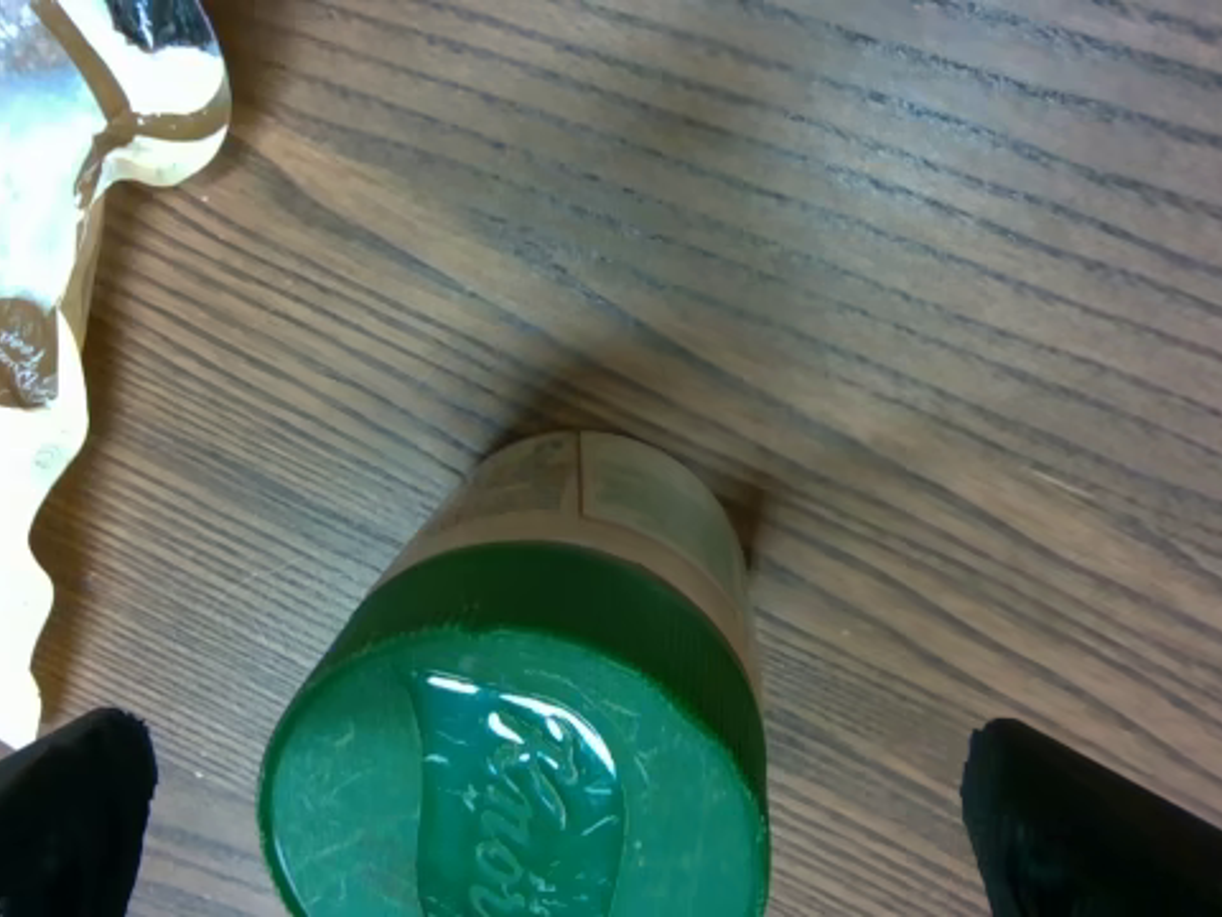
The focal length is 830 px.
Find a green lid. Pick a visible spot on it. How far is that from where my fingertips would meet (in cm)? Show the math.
Where the fingertips would meet: pixel (571, 759), depth ~ 9.5 cm
Green lid: pixel (515, 762), depth ~ 9.8 cm
Ahead = object depth - fingertip depth = 9.8 - 9.5 = 0.3 cm
Right of the fingertips ~ -0.7 cm
Down from the fingertips ~ 0.2 cm
Total distance = sqrt(ahead**2 + right**2 + down**2) = sqrt(0.3**2 + (-0.7)**2 + 0.2**2) = 0.8 cm
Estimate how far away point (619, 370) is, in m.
0.168
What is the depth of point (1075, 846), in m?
0.077
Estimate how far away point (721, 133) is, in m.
0.152
